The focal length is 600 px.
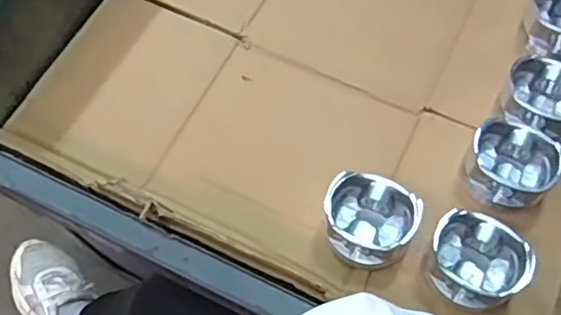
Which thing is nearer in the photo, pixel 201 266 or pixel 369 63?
pixel 201 266

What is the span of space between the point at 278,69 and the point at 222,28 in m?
0.081

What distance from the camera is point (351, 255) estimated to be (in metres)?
0.493

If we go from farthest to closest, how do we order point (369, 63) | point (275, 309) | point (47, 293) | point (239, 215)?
point (47, 293)
point (369, 63)
point (239, 215)
point (275, 309)

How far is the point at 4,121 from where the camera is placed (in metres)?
0.583

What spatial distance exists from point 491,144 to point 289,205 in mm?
189

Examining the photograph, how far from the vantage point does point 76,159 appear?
0.561 metres

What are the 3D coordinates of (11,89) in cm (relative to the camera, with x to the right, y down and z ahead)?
(-26.0, -6.6, 57.7)

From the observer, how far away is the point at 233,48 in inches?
24.19

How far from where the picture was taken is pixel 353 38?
632 mm

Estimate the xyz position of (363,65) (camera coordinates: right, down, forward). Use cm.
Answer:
(8.4, -9.3, 60.4)

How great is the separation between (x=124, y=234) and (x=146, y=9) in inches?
12.22

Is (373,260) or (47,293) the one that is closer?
(373,260)

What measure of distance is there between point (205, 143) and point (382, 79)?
185 mm

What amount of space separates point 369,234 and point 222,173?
15.4 cm

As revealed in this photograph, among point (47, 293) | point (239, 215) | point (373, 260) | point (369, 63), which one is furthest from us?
point (47, 293)

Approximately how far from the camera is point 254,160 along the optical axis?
1.833ft

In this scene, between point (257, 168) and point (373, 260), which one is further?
point (257, 168)

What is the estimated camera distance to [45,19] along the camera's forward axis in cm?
58.7

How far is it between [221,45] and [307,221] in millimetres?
212

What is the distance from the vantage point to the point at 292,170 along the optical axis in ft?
1.801

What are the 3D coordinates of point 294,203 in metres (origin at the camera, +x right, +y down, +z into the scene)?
(0.013, 0.042, 0.537)

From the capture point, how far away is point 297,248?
1.704 feet
